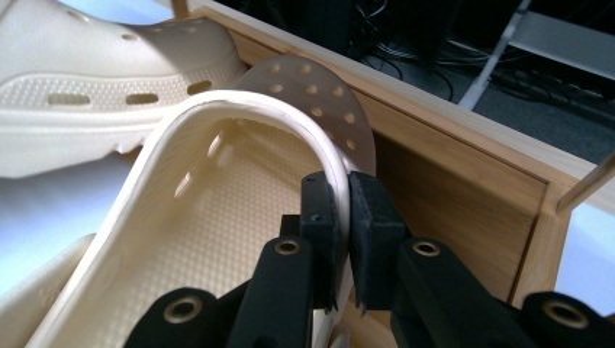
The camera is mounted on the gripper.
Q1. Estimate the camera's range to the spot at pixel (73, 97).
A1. 15.4 centimeters

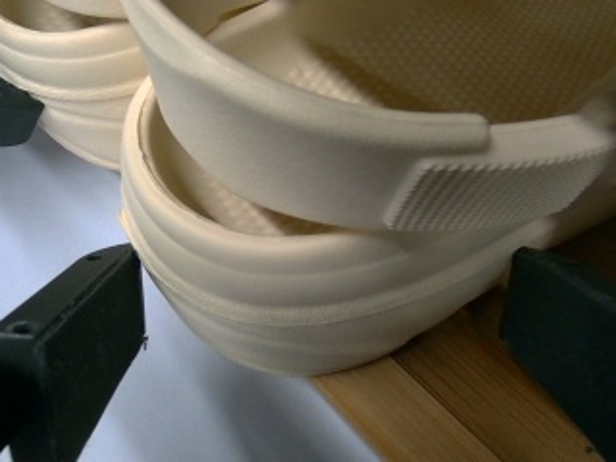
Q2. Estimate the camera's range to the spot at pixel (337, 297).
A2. 7.2 centimeters

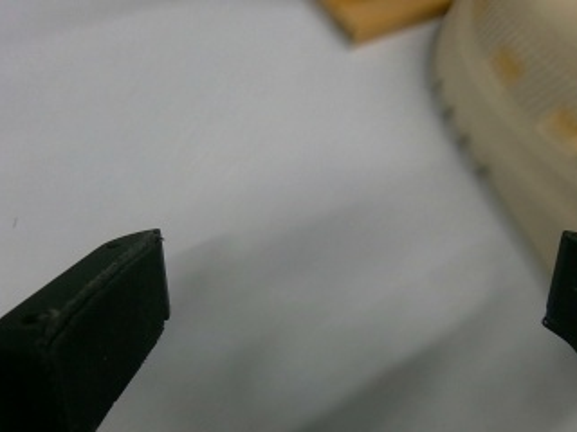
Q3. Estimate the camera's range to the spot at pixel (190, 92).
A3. 18.3 centimeters

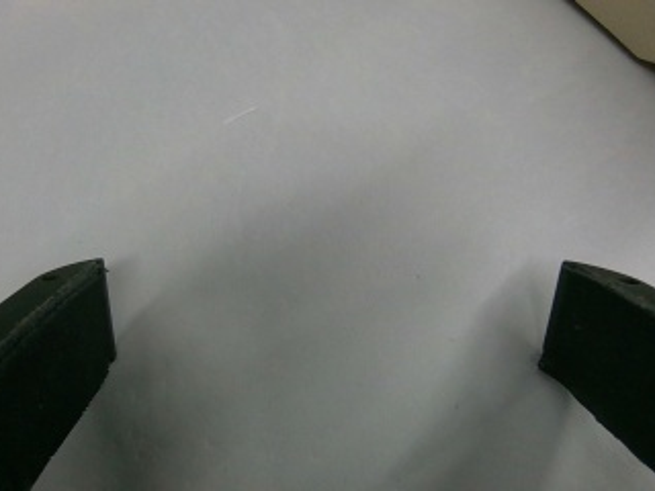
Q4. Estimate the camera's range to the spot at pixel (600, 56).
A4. 14.6 centimeters

